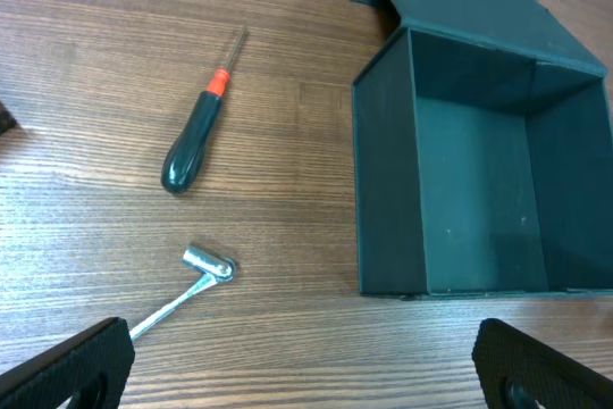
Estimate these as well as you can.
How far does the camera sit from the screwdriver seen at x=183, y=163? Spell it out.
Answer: Twenty-four centimetres
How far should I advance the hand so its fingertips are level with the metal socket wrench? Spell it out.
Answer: Twelve centimetres
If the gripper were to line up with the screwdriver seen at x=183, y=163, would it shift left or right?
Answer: Left
